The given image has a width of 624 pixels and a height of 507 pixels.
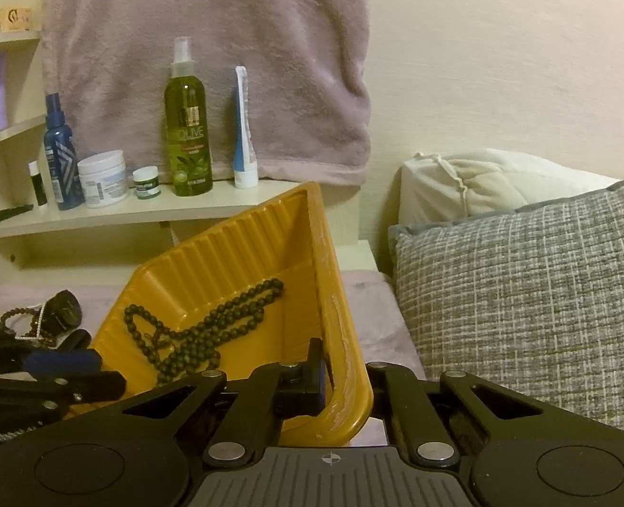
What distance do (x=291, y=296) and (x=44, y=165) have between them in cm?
40.7

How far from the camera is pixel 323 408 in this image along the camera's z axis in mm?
91

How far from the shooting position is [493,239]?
275 millimetres

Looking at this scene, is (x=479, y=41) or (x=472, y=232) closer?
(x=472, y=232)

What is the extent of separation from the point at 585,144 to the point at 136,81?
646 mm

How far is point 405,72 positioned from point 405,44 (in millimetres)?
37

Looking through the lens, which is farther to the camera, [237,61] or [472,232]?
[237,61]

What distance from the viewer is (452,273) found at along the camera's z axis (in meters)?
0.29

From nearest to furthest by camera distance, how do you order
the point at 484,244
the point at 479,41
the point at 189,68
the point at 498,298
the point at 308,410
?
the point at 308,410 < the point at 498,298 < the point at 484,244 < the point at 189,68 < the point at 479,41

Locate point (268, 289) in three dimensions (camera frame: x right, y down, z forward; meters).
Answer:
(-0.037, 0.030, 0.297)

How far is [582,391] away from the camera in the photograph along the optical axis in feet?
0.55

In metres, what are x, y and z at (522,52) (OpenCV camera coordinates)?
(0.281, -0.280, 0.371)

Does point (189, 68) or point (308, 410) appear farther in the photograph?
point (189, 68)

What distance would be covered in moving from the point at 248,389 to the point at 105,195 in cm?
37.3

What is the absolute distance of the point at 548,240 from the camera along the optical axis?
234 mm

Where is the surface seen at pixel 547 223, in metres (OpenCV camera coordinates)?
(0.191, -0.026, 0.246)

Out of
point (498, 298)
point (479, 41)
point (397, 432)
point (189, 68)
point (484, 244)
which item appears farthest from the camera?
point (479, 41)

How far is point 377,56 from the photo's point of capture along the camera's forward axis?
1.258 ft

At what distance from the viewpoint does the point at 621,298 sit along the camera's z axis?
171 millimetres

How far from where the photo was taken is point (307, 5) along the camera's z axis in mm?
318

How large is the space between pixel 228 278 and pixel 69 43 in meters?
0.37

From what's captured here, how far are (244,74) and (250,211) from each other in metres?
0.16

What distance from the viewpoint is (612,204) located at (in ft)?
0.69
